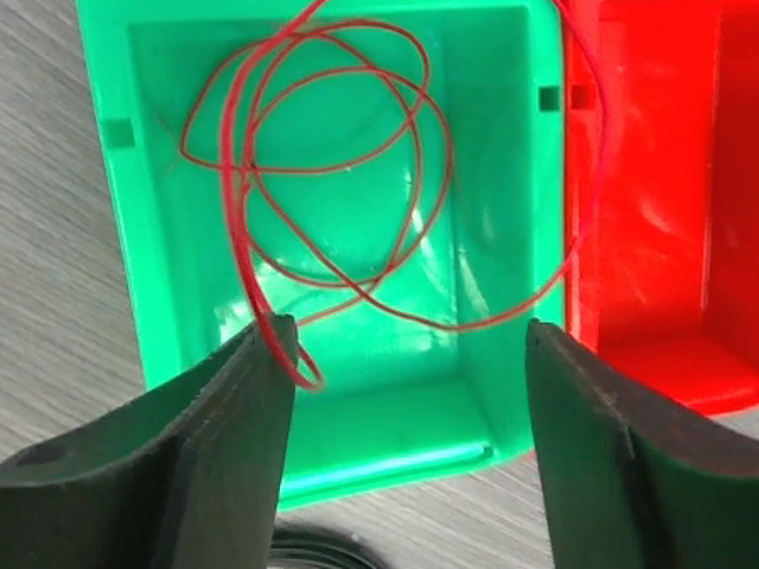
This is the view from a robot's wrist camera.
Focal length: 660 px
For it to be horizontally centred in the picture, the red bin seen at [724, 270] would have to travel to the left.
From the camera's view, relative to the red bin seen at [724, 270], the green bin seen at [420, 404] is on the left.
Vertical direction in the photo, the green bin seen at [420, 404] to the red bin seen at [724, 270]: up.
